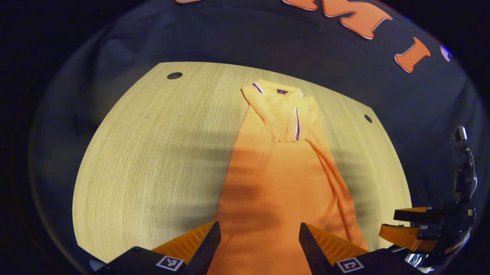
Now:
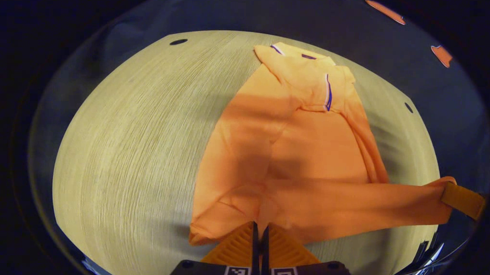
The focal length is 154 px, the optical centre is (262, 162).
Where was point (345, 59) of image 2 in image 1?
[311, 87]
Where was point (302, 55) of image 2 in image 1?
[277, 90]
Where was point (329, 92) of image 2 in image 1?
[297, 124]
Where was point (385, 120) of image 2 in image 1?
[343, 136]
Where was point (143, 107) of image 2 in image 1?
[169, 142]
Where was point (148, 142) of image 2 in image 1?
[184, 169]
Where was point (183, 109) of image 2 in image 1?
[204, 145]
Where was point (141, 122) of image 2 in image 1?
[171, 154]
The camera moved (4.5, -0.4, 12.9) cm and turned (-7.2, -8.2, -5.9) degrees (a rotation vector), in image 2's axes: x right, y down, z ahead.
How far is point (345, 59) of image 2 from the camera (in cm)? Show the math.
Match in image 1: (311, 87)
Lens distortion: too large to triangulate
Depth ≈ 37.6 cm
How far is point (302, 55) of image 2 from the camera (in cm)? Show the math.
Match in image 1: (277, 90)
Lens distortion: too large to triangulate
Depth ≈ 30.7 cm
